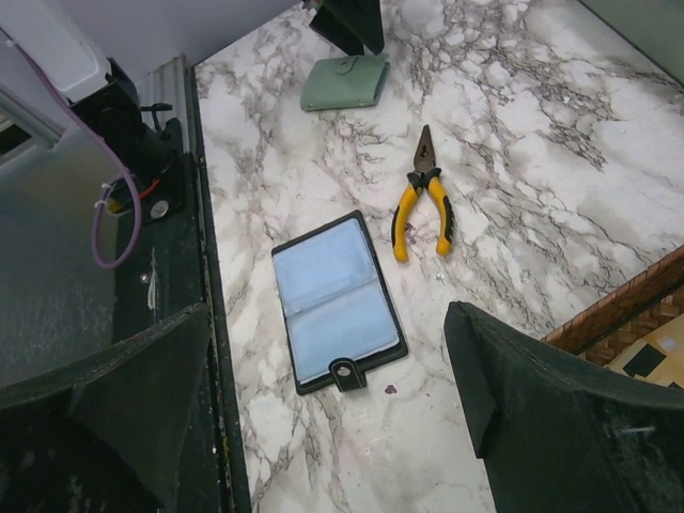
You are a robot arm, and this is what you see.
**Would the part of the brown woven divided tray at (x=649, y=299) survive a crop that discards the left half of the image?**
yes

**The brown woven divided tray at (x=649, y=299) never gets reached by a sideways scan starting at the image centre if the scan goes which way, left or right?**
left

